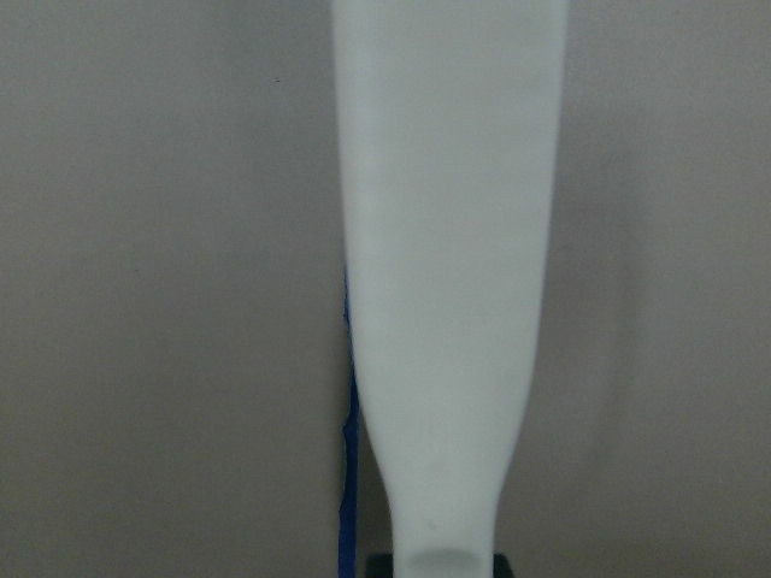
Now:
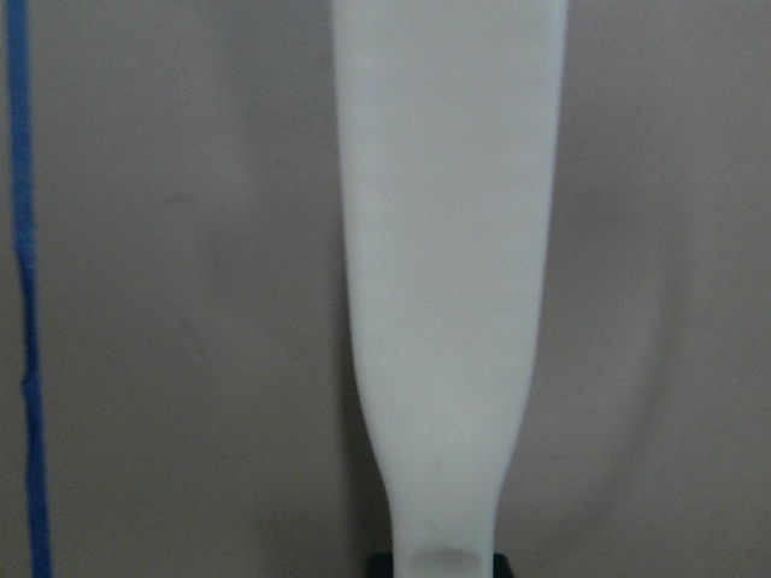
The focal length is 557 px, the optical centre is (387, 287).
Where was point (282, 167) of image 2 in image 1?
[569, 252]
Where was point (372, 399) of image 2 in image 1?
moved
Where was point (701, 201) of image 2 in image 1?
out of view
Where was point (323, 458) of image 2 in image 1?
[596, 497]
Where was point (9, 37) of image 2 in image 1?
hidden
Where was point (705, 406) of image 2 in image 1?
out of view
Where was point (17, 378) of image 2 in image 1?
[339, 423]
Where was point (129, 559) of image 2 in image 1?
out of view
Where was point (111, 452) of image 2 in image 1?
hidden
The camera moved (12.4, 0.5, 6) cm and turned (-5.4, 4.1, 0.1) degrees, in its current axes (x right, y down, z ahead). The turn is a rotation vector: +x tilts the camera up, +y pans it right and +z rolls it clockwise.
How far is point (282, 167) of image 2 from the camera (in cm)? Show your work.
In image 1: (569, 252)
Lens distortion: small
Without the rotation = (569, 252) rotated by (5.4, -4.1, -0.1) degrees = (527, 200)
Disparity in x = 527 − 282 = 245 px
Pixels from centre = 527 − 387 = 140 px
Depth = (focal length × move right − pixels from centre × move ahead) / disparity = (557 × 12.4 − 140 × 6) / 245 = (6906.8 − 840) / 245 = 6066.8 / 245 = 24.8 cm
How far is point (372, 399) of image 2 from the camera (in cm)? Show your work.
In image 1: it moved, so can't triangulate
Depth ≈ 12.7 cm
